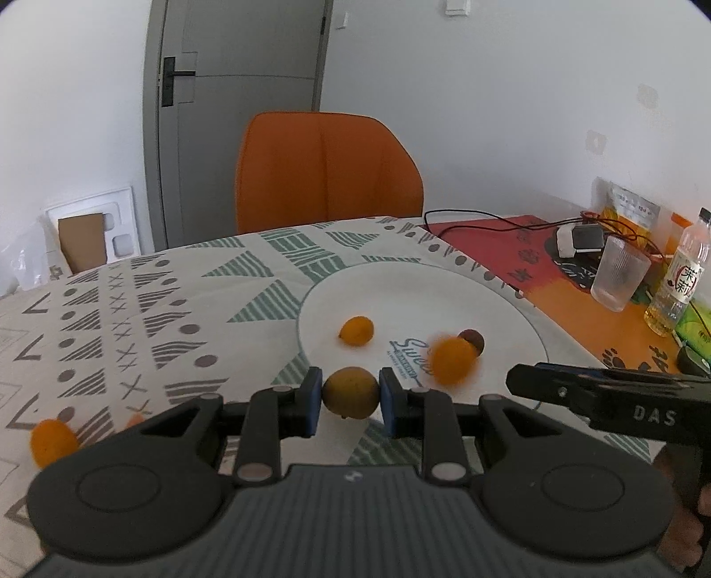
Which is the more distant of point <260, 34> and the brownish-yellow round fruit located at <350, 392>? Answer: It would be point <260, 34>.
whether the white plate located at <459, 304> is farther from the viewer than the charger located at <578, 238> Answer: No
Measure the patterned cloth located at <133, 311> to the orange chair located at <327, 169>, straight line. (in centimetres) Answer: I'd say 58.3 centimetres.
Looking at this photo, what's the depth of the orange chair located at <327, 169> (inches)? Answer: 29.1 inches.
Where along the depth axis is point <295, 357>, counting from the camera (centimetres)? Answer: 25.7 centimetres or so.
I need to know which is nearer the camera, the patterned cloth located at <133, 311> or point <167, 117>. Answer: Looks like the patterned cloth located at <133, 311>.
